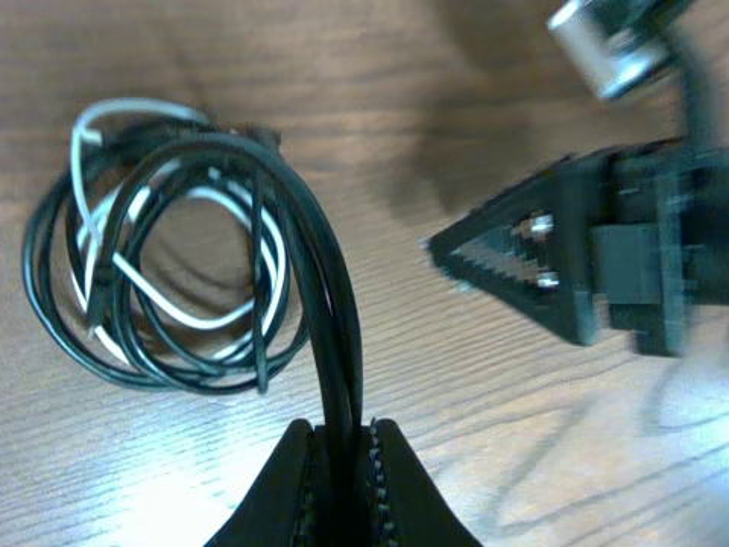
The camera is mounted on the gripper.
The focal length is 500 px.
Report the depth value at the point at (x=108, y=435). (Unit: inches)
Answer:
About 9.2 in from the camera.
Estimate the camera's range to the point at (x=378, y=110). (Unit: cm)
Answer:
I'd estimate 29.4 cm.
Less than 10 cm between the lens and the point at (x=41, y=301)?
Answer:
Nope
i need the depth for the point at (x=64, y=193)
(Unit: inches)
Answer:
Approximately 9.2 in.
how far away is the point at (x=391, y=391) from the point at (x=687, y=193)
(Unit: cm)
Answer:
It's about 17.7 cm.
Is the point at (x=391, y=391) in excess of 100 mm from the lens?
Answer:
Yep
